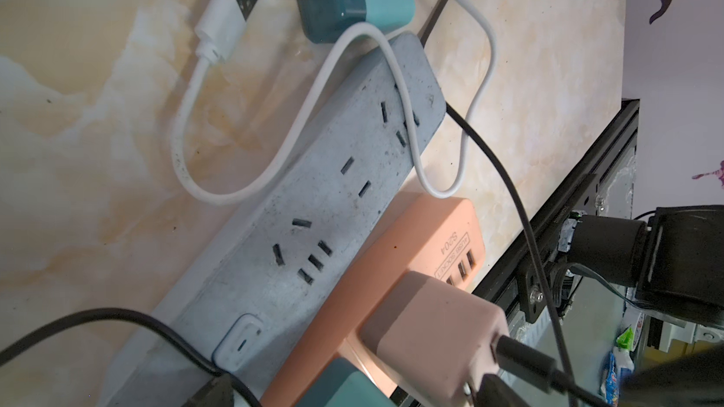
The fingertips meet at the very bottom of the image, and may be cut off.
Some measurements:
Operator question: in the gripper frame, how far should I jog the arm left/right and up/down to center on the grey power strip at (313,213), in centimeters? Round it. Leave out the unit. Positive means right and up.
[-1, 5]

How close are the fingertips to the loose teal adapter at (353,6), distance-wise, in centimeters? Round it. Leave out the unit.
13

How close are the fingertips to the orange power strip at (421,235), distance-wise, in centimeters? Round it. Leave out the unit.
9

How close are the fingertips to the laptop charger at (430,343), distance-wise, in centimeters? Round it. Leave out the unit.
3

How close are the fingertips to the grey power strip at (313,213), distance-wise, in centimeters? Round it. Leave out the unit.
6

